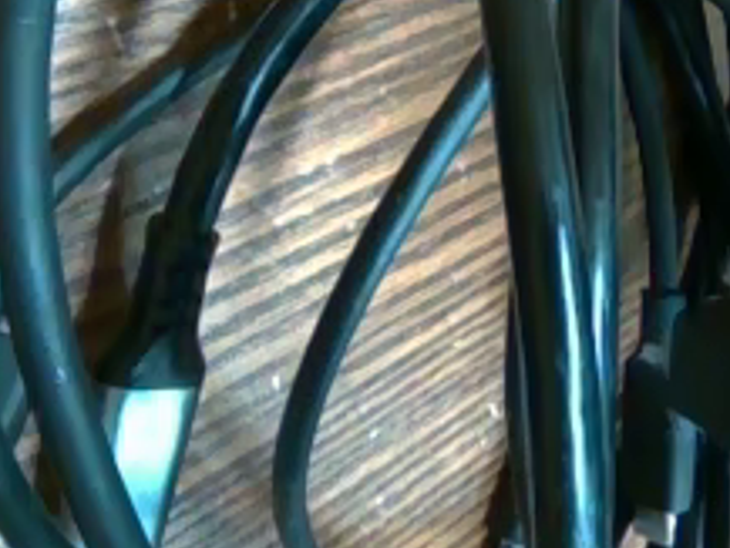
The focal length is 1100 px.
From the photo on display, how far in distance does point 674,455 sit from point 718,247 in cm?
3.6

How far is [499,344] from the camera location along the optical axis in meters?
0.156

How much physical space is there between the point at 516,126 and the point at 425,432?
3.12 inches

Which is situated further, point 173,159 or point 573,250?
point 173,159

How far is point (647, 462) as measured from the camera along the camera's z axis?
6.56 inches

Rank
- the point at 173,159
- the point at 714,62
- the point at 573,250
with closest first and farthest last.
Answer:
1. the point at 573,250
2. the point at 173,159
3. the point at 714,62

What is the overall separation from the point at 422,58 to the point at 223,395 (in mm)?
47

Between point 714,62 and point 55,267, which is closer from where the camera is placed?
point 55,267

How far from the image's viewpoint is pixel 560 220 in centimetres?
7.6

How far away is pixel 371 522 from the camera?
0.150 m

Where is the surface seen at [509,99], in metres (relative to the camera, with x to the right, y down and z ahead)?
(0.011, -0.013, 0.080)

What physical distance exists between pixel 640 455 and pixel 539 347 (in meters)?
0.101

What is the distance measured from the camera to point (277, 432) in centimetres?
13.6

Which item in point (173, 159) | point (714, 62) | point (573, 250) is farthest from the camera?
point (714, 62)

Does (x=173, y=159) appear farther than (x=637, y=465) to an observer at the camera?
No

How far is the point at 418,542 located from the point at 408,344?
1.22 inches

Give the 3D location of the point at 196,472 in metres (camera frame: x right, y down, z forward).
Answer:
(-0.018, 0.023, 0.131)

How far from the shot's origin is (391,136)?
0.136 m

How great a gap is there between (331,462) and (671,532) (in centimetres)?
6.2

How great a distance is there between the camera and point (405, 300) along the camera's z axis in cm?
14.3

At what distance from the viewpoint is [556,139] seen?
3.09 inches

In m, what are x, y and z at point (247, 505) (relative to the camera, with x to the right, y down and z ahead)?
(-0.013, 0.028, 0.136)

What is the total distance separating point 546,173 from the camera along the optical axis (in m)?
0.077
